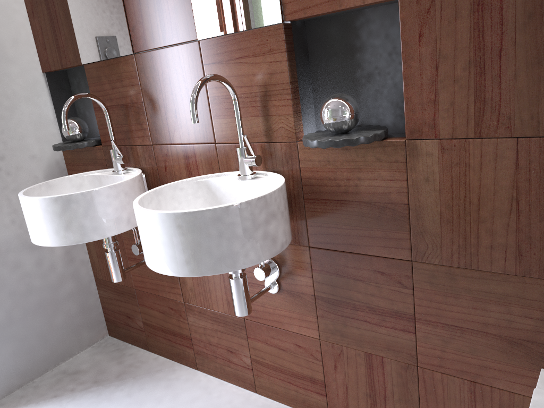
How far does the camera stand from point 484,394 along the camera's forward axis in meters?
1.21

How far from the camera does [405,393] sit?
136cm

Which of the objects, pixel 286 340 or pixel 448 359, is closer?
pixel 448 359

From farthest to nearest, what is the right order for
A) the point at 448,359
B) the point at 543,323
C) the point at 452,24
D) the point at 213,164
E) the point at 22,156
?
1. the point at 22,156
2. the point at 213,164
3. the point at 448,359
4. the point at 543,323
5. the point at 452,24

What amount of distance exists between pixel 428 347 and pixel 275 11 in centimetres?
98

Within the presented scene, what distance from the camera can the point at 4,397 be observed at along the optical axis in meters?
1.96

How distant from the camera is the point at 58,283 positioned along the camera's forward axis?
2.11 metres

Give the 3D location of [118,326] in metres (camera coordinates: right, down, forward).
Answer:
(-0.74, 0.59, 2.26)

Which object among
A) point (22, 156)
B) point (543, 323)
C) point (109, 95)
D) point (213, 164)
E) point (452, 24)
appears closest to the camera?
point (452, 24)

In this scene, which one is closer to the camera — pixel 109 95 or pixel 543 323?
pixel 543 323

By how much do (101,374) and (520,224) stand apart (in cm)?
176

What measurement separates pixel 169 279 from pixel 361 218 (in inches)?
36.7

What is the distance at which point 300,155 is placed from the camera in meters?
1.33

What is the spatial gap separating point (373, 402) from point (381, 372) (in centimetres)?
13

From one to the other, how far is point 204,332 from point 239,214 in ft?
2.97

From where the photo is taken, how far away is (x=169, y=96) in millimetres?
1580

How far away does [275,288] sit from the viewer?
1.53 metres

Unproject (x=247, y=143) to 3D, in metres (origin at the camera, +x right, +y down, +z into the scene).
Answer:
(-0.07, -0.17, 1.33)

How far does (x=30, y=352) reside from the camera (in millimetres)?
2032

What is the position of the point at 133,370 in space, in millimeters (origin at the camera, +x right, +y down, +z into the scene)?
(-599, 716, 2032)

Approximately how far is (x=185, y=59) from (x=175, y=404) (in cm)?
125

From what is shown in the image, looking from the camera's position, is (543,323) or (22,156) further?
(22,156)

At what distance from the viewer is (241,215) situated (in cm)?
112
